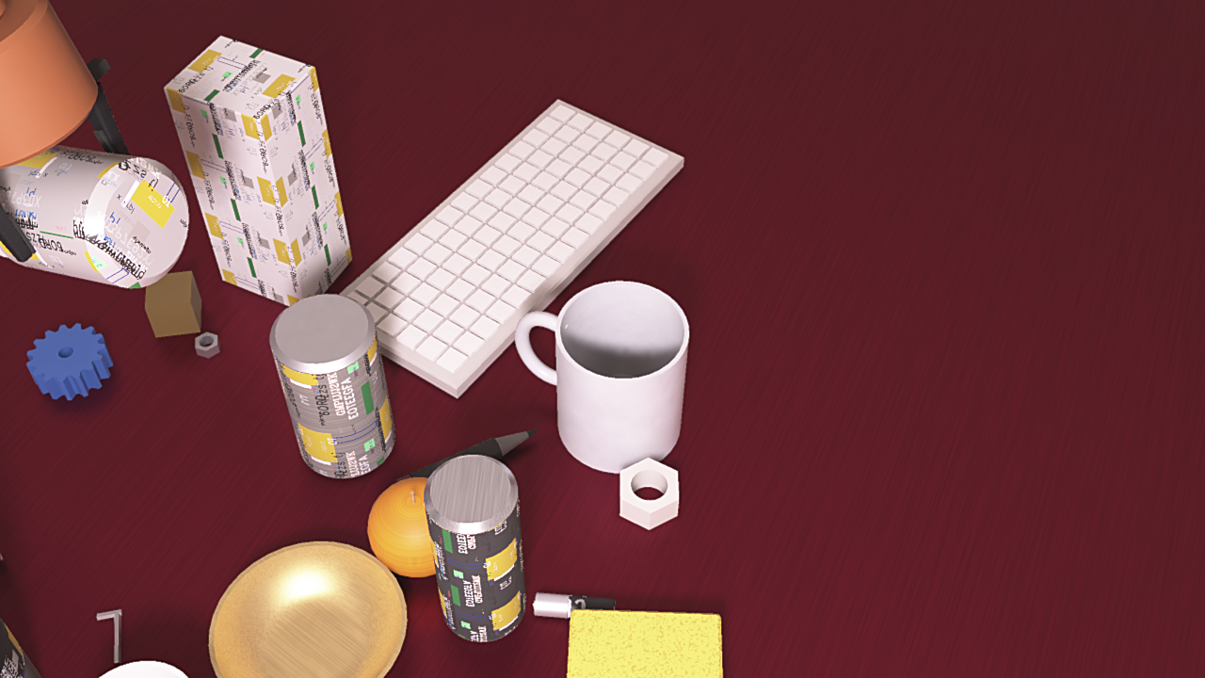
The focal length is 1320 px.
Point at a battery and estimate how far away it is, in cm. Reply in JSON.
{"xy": [568, 604], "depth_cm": 82.4}
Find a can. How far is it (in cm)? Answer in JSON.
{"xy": [334, 384], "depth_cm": 81.9}
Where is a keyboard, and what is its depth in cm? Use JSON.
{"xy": [507, 243], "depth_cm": 102.3}
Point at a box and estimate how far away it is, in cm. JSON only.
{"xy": [262, 169], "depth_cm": 89.0}
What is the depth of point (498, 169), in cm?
107.7
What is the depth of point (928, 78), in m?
1.19
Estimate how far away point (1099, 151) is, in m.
1.12
